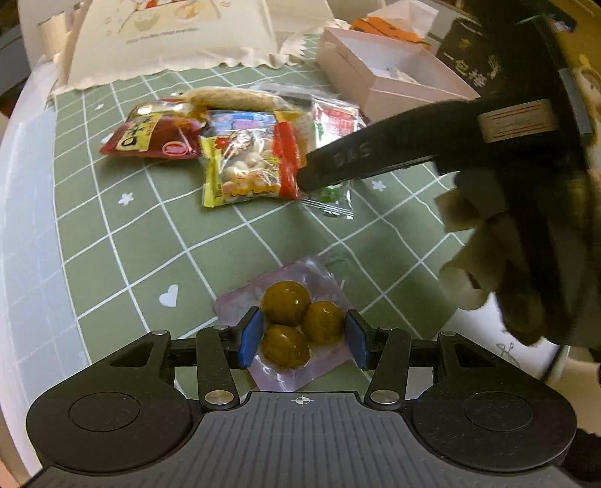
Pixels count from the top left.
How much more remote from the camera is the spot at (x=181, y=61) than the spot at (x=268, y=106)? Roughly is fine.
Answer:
59mm.
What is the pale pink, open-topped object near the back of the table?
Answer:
A box
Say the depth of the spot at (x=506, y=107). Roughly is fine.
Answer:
69mm.
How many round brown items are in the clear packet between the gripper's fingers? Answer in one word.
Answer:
Three
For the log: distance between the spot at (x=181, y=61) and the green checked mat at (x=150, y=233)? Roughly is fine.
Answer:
315mm.
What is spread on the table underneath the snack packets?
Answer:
A green checked cloth
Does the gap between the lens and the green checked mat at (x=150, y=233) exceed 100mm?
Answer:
Yes.
